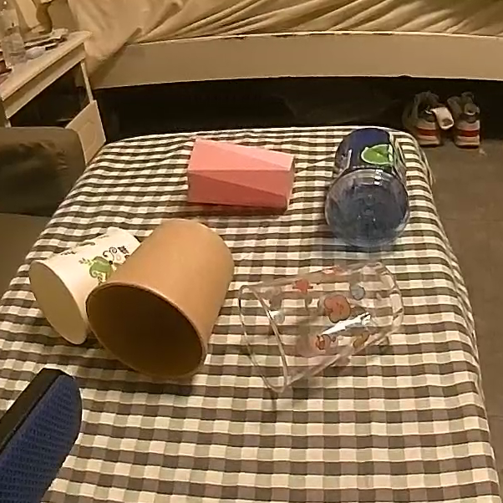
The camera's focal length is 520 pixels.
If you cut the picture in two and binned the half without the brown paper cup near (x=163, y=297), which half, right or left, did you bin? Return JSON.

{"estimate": "right"}

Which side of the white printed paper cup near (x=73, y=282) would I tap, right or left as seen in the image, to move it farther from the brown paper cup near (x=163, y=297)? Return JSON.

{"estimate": "right"}

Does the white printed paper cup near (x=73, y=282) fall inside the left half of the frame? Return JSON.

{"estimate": "yes"}

